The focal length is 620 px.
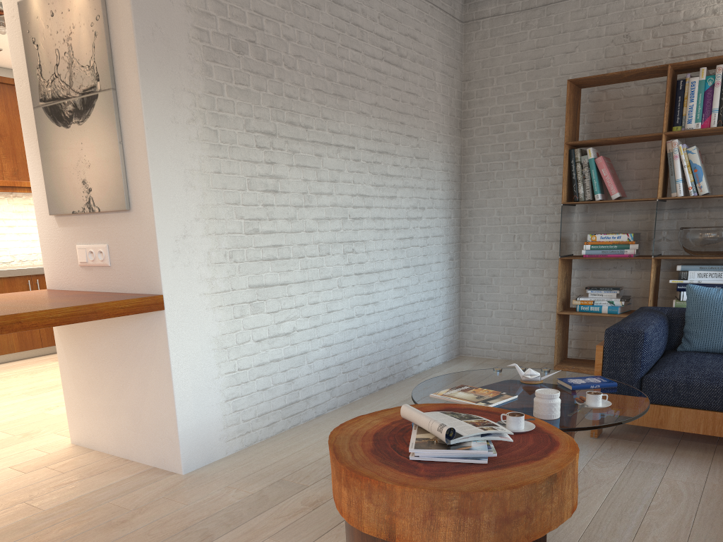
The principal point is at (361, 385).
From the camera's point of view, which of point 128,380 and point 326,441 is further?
point 326,441

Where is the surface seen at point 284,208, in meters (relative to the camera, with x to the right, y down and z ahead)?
(-0.44, -1.02, 3.56)

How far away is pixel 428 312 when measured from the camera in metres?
5.18

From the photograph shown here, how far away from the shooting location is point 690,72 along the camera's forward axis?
426 cm

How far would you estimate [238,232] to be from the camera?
10.8 feet

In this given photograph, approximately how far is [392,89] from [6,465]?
347 cm

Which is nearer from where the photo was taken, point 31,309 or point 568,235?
point 31,309

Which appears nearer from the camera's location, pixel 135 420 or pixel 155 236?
pixel 155 236

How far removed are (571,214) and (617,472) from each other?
2.58 metres

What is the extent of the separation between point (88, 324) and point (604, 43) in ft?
13.7

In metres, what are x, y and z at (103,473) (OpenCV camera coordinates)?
(-1.34, 0.46, 3.20)

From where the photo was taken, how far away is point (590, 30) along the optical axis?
15.2ft

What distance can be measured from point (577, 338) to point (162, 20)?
3.84 metres

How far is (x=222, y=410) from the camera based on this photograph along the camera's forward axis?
333 cm

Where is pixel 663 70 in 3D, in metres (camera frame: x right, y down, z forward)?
(2.05, -2.14, 4.18)

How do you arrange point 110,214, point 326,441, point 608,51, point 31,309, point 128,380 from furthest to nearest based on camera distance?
point 608,51
point 326,441
point 128,380
point 110,214
point 31,309

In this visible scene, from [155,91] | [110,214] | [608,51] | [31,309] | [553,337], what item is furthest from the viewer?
[553,337]

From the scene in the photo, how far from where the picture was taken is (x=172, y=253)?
2939 millimetres

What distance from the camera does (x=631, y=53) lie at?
451 centimetres

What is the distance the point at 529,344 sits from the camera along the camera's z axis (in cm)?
542

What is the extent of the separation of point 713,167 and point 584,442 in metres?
2.46

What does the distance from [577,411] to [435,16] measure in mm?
3662

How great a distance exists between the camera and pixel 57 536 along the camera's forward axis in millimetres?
2538
